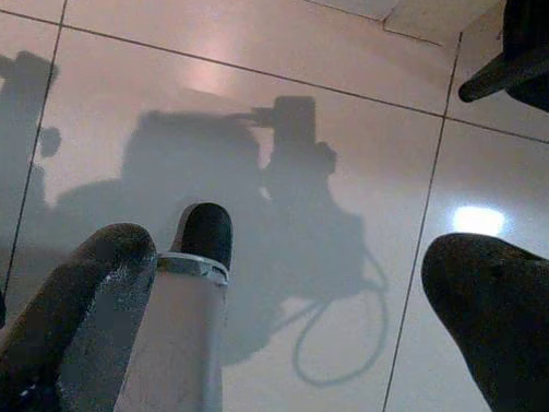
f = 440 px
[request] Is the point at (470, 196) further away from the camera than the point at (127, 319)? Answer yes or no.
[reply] Yes.
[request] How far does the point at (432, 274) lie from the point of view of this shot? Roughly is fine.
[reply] That's 10 cm.
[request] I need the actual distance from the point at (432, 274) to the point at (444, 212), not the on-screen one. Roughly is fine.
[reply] About 60 cm.
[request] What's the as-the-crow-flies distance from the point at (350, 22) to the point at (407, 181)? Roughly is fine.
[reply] About 24 cm.
